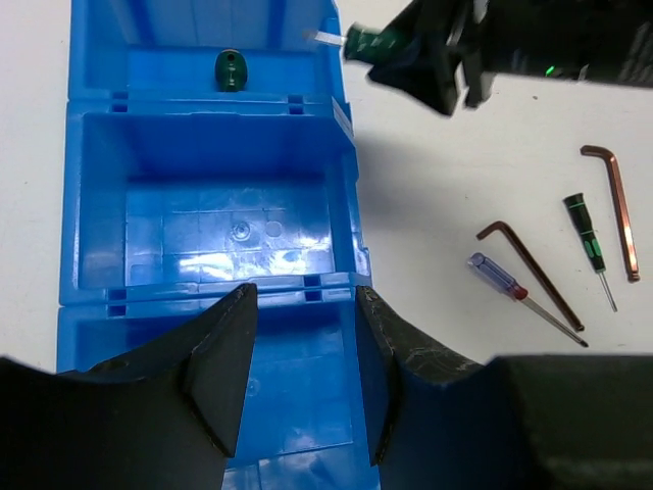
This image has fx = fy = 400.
What's the depth to the stubby screwdriver located at (372,43)?

304 millimeters

Depth reading at point (417,434)?

59 millimeters

Depth check: which is nearer the camera, point (285,258) or point (351,302)?

Point (351,302)

How far would I have to move to get from the stubby screwdriver located at (372,43) to point (466,321) in a straight line?

295 millimeters

How far would I have to move to get from point (351,302) to point (417,434) in a straight line?

246 millimeters

How far off is point (321,387) from point (50,242)?

292 millimeters

Can you estimate how far point (285,258) is from point (309,97)?

159 millimeters

